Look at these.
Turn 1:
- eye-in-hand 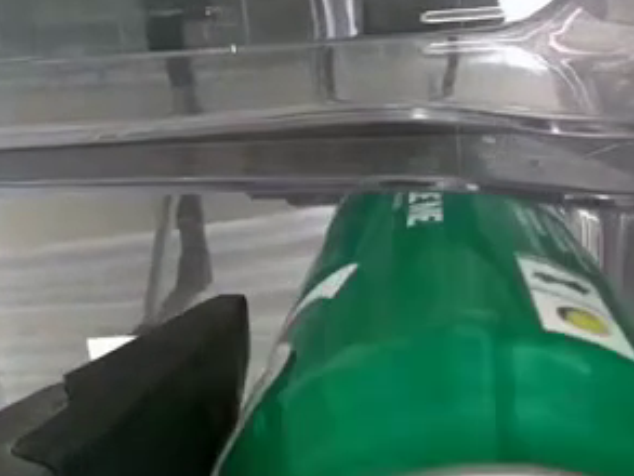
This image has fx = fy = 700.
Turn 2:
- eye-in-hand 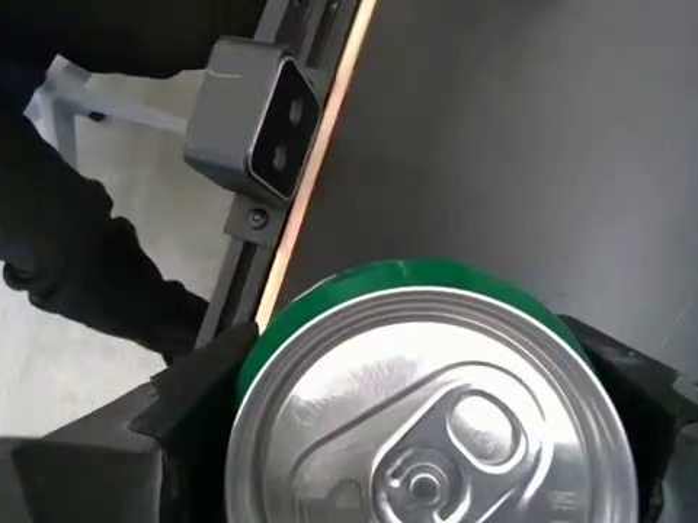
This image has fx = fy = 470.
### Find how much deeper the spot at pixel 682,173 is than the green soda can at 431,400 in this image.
10.1 centimetres.

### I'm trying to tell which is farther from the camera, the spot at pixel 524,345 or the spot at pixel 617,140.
The spot at pixel 617,140.

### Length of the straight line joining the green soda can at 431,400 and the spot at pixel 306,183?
13.5 centimetres.

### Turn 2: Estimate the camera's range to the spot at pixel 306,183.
19.1 centimetres.

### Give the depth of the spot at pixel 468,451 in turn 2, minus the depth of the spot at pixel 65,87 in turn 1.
-11.5 centimetres.

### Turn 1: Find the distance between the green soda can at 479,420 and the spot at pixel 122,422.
3.6 centimetres.

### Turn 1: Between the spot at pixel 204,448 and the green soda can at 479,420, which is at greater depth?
The spot at pixel 204,448.

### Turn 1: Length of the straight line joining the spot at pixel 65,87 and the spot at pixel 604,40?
13.6 centimetres.

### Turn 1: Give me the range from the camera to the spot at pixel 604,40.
16.2 centimetres.

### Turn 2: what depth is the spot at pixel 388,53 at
19.0 centimetres.

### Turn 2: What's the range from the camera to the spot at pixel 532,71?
18.1 centimetres.

